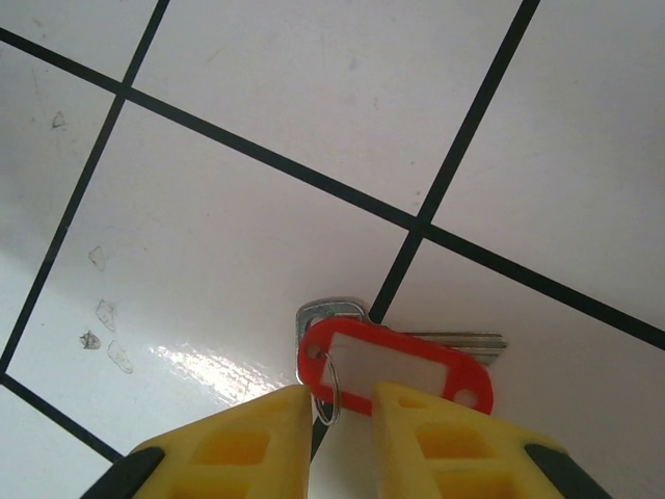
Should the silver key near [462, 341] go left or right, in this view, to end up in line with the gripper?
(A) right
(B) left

(B) left

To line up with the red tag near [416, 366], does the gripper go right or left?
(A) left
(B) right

(B) right

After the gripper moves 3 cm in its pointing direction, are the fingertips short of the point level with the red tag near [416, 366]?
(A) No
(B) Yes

(A) No

